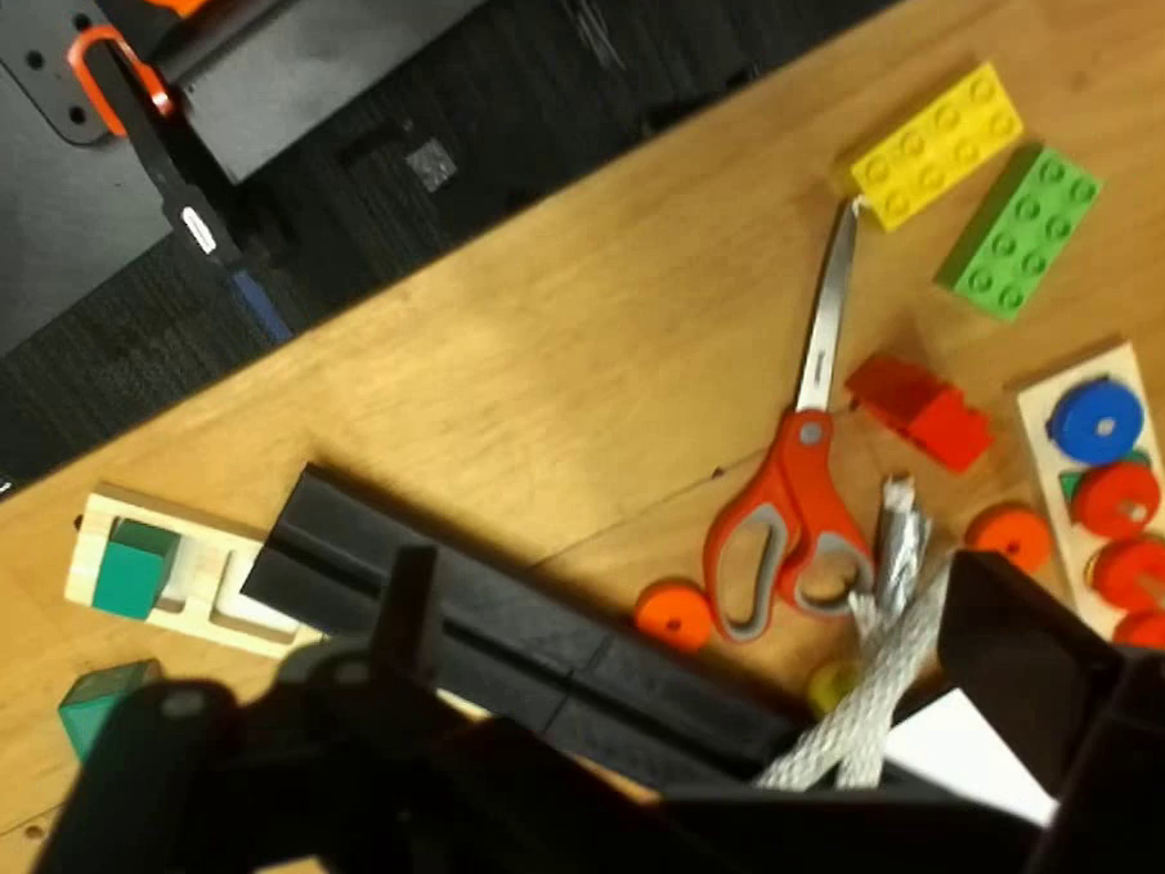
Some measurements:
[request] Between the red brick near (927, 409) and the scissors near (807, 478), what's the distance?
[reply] Approx. 3.0 inches.
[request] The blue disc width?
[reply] Approx. 1.5 inches.
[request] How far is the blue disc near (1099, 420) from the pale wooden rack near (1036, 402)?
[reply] Approx. 1.0 inches.
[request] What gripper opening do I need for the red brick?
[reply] Approx. 1.1 inches.
